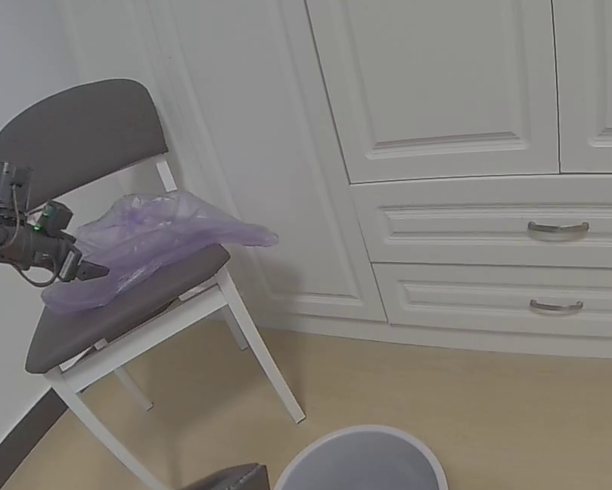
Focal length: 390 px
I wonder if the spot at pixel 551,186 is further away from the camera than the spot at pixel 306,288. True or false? False.
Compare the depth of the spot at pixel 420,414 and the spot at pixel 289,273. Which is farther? The spot at pixel 289,273.
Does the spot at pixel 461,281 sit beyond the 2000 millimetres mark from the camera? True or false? False.
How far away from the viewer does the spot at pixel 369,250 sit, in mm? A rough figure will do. About 845 millimetres.
